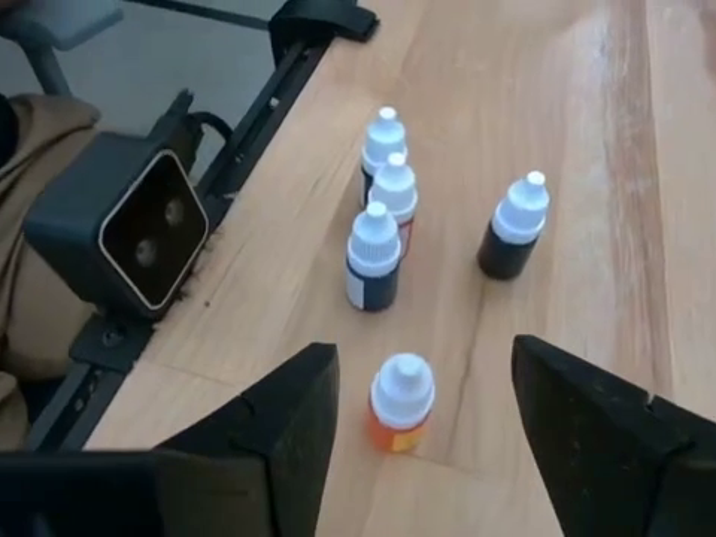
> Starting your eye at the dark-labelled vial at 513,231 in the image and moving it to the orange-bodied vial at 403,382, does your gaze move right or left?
Left.
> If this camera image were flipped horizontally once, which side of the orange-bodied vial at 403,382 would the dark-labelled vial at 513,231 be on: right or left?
Left.
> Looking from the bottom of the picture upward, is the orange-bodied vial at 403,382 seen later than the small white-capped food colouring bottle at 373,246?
No.
